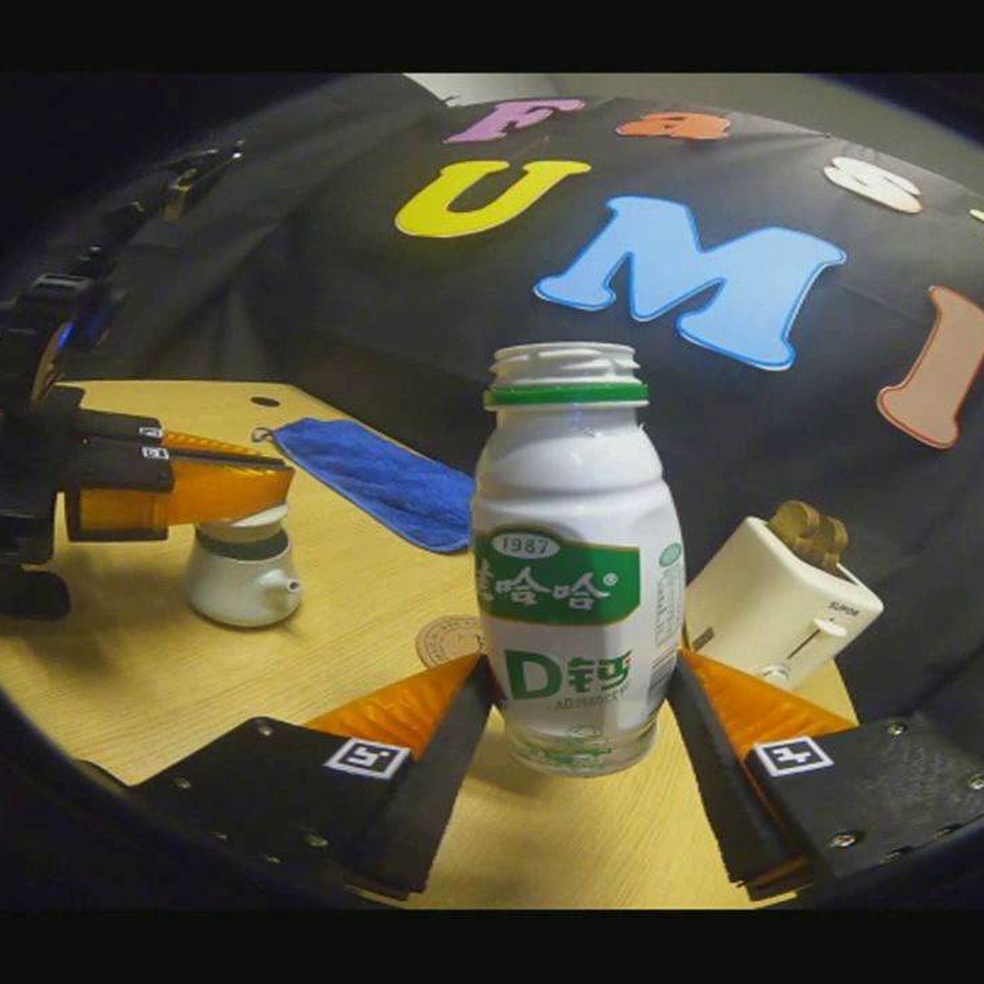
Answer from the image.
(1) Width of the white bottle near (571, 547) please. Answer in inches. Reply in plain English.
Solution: The width of the white bottle near (571, 547) is 2.2 in.
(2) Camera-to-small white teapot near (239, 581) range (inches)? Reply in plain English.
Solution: The small white teapot near (239, 581) has a depth from the camera of 7.1 in.
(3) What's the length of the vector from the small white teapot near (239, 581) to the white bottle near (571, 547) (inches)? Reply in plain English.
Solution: The small white teapot near (239, 581) and the white bottle near (571, 547) are 8.1 in apart.
